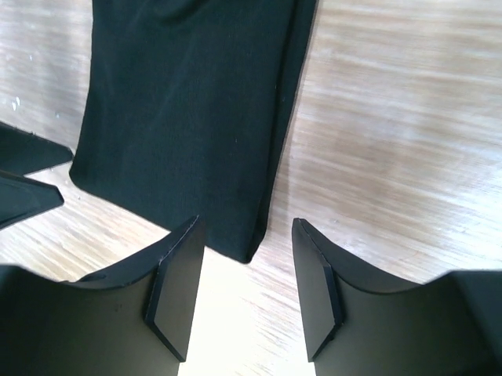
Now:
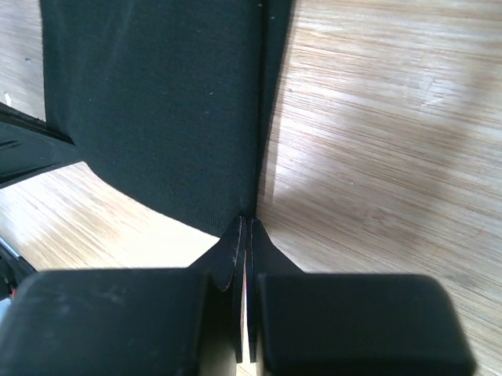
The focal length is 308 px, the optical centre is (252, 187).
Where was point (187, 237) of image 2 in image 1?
hidden
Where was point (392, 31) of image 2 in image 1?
[359, 127]
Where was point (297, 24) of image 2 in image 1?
[298, 116]
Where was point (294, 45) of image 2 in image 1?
[295, 129]
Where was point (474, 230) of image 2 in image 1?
[414, 251]
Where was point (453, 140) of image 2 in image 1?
[398, 195]
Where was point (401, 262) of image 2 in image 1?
hidden
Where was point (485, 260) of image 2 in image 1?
[421, 271]
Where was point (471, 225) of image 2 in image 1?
[412, 248]
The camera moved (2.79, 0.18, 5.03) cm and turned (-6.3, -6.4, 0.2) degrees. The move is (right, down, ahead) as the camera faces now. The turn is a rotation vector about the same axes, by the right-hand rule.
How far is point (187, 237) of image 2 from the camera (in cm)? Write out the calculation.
Same point in image 1: hidden, so can't triangulate
Estimated depth ~ 19.0 cm
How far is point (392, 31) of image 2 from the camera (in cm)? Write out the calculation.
Same point in image 1: (359, 127)
Lens distortion: small
With the camera's turn undone = (359, 127) rotated by (6.3, 6.4, -0.2) degrees = (403, 87)
Disparity in y = 87 - 31 = 56 px
Pixels from centre = 87 - 187 = -100 px
Depth = (focal length * move down - pixels from centre * move ahead) / disparity = (308 * 0.18 - (-100) * 5.03) / 56 = (55.44 - (-503)) / 56 = 558.44 / 56 = 10.0 cm
